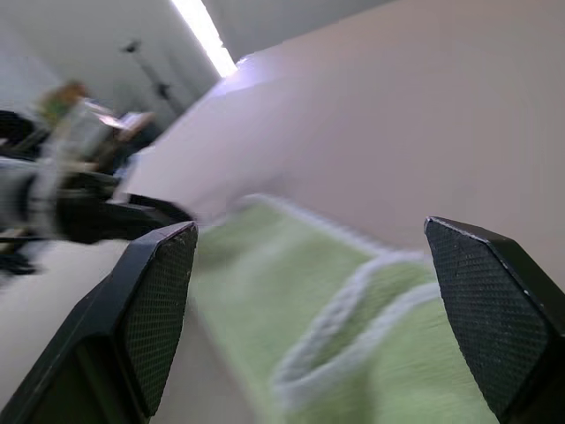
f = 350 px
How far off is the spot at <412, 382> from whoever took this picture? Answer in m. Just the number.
0.154

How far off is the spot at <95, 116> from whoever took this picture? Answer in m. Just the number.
0.265

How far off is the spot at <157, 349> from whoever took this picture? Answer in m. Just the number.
0.070

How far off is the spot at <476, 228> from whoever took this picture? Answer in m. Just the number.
0.083

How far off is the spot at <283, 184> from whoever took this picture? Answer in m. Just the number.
0.337

